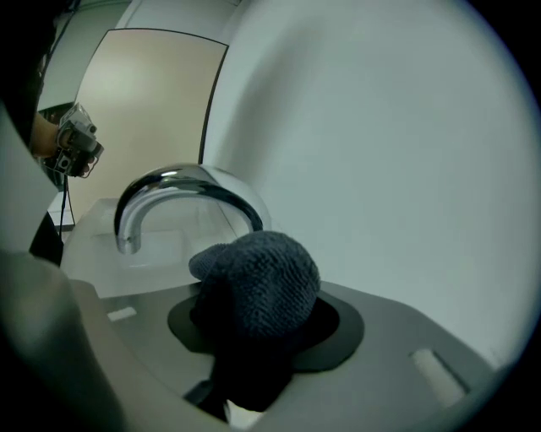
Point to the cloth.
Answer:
[258,283]

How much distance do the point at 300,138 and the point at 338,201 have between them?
0.11 metres

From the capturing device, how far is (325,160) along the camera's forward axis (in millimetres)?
150

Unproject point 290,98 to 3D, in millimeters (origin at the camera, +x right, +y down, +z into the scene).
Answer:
(40, -205, 177)

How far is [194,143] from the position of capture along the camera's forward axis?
2.209 ft

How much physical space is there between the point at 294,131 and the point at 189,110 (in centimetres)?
81.5

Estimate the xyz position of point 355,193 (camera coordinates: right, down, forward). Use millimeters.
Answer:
(100, -23, 127)

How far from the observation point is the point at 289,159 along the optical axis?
196 millimetres

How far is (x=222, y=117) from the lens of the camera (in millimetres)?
438

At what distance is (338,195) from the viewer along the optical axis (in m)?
0.14

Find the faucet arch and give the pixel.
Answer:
(181, 194)

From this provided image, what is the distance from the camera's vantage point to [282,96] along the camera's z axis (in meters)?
0.19

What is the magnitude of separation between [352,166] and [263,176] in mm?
169

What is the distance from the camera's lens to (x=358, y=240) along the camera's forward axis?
0.13 metres

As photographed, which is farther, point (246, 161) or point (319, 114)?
point (246, 161)

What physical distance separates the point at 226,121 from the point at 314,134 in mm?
402

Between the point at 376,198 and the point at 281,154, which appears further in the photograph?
the point at 281,154

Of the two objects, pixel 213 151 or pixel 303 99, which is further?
pixel 213 151

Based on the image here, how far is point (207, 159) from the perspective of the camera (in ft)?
2.07
